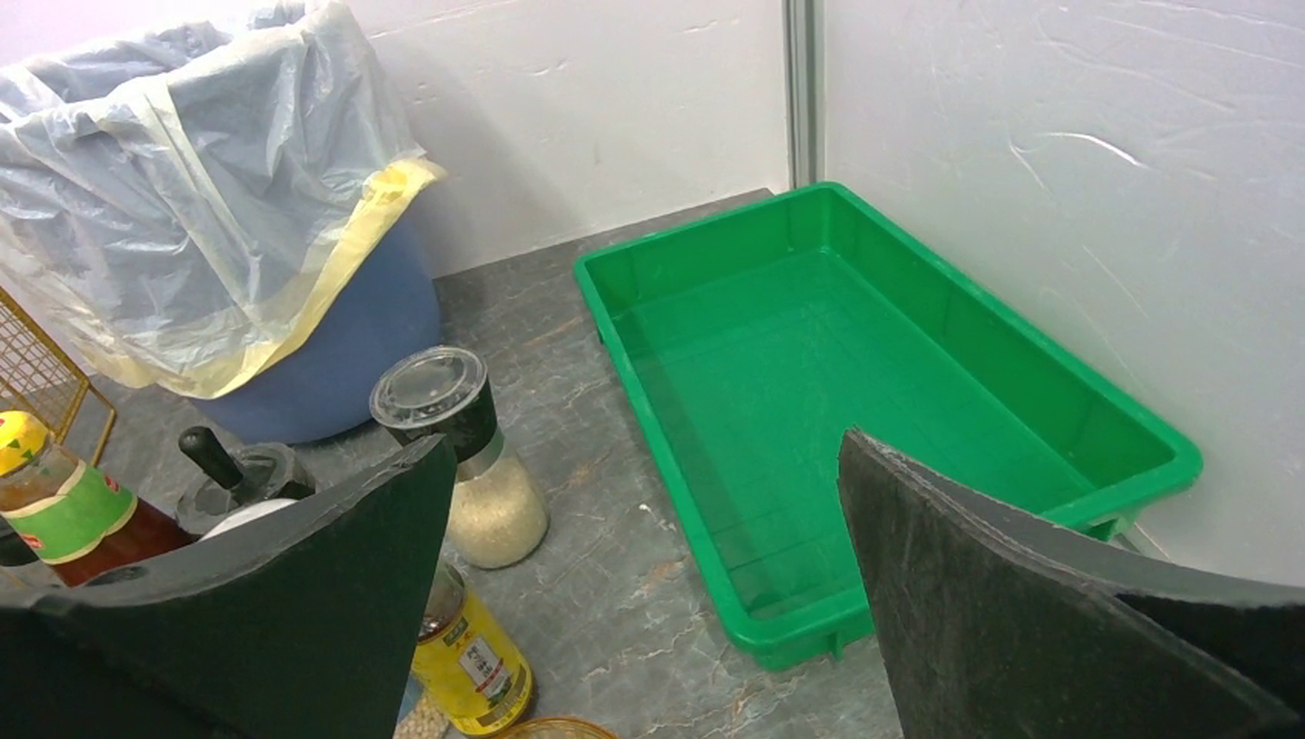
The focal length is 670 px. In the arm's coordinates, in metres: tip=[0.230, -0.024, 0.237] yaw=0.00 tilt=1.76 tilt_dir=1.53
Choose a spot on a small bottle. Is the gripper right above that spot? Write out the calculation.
Small bottle: at (93, 530)
Spot straight below the gripper: below the picture
Gap right in the picture ≈ -0.274 m
Gap up in the picture ≈ 0.083 m
Picture right, in the arm's axes = (cos(yaw), sin(yaw)) = (cos(0.00), sin(0.00)) = (1.000, 0.000)
Picture up, in the arm's axes = (-sin(yaw), cos(yaw)) = (0.000, 1.000)
Move = gap right * picture right + gap up * picture up = -0.274 * (1.000, 0.000) + 0.083 * (0.000, 1.000) = (-0.274, 0.083) m
New position = tip + move = (0.230, -0.024) + (-0.274, 0.083) = (-0.044, 0.059) m
Length of the move = sqrt((-0.274)^2 + 0.083^2) = 0.286 m
Lined up (within 0.02 m)? 0.286 >= 0.02, so no
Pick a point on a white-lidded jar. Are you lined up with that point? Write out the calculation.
White-lidded jar: at (433, 396)
Spot straight below the gripper: below the picture
Gap right in the picture ≈ -0.128 m
Gap up in the picture ≈ 0.150 m
Picture right, in the arm's axes = (cos(yaw), sin(yaw)) = (cos(0.00), sin(0.00)) = (1.000, 0.000)
Picture up, in the arm's axes = (-sin(yaw), cos(yaw)) = (0.000, 1.000)
Move = gap right * picture right + gap up * picture up = -0.128 * (1.000, 0.000) + 0.150 * (0.000, 1.000) = (-0.128, 0.150) m
New position = tip + move = (0.230, -0.024) + (-0.128, 0.150) = (0.102, 0.126) m
Length of the move = sqrt((-0.128)^2 + 0.150^2) = 0.197 m
Lined up (within 0.02 m)? 0.197 >= 0.02, so no
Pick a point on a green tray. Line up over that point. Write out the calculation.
Green tray: at (794, 330)
Spot straight below the gripper: below the picture
Gap right in the picture ≈ 0.080 m
Gap up in the picture ≈ 0.329 m
Picture right, in the arm's axes = (cos(yaw), sin(yaw)) = (cos(0.00), sin(0.00)) = (1.000, 0.000)
Picture up, in the arm's axes = (-sin(yaw), cos(yaw)) = (0.000, 1.000)
Move = gap right * picture right + gap up * picture up = 0.080 * (1.000, 0.000) + 0.329 * (0.000, 1.000) = (0.080, 0.329) m
New position = tip + move = (0.230, -0.024) + (0.080, 0.329) = (0.310, 0.305) m
Length of the move = sqrt(0.080^2 + 0.329^2) = 0.339 m
Lined up before moving (within 0.02 m)? 0.339 >= 0.02, so no
